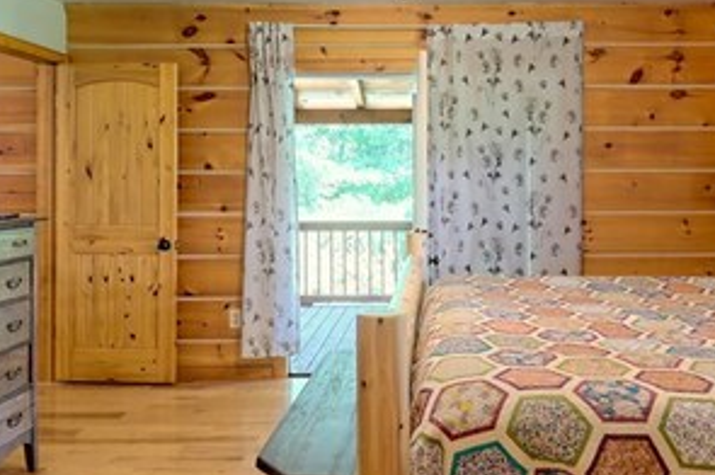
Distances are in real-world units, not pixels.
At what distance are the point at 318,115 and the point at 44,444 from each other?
4175 millimetres

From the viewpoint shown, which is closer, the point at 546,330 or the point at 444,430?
the point at 444,430

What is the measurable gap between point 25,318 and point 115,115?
166 cm

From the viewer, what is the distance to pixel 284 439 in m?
2.52

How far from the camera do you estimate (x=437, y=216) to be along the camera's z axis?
4579 mm

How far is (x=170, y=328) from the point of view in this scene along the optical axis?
188 inches

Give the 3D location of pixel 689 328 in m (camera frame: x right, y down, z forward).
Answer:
(1.11, 0.30, 2.33)

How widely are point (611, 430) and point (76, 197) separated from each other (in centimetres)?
396

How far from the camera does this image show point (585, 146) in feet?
14.7

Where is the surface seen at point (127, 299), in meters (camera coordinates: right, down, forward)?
(-1.41, 0.36, 4.80)

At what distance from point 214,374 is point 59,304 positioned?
1.05 metres

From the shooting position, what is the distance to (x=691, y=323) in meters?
2.41

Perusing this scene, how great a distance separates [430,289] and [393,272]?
14.2 feet

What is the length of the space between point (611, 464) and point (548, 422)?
16 centimetres

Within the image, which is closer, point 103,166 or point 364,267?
point 103,166

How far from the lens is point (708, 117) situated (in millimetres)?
4381

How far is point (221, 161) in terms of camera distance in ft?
15.8

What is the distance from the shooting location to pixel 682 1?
426 cm

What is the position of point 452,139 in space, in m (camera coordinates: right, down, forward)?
(0.61, -0.63, 4.53)

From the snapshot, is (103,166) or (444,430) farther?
(103,166)

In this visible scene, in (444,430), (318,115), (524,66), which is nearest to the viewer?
(444,430)

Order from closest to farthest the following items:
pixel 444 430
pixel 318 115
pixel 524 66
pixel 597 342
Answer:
pixel 444 430, pixel 597 342, pixel 524 66, pixel 318 115

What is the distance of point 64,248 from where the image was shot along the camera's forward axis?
4805mm
